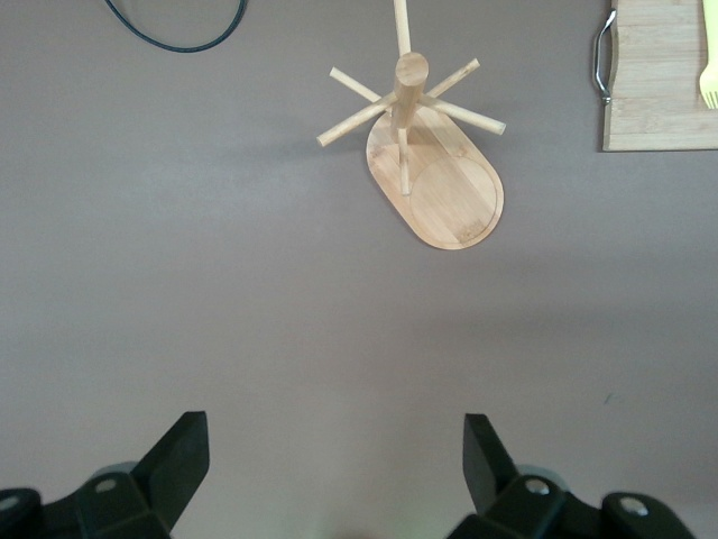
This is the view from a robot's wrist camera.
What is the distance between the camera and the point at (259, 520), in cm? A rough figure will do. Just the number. 70
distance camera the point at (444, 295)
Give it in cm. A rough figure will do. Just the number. 63
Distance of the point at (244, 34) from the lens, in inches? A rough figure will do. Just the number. 23
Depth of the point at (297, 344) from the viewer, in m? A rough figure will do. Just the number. 0.65
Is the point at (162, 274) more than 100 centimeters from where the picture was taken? No
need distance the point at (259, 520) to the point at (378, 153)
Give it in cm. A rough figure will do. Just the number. 60
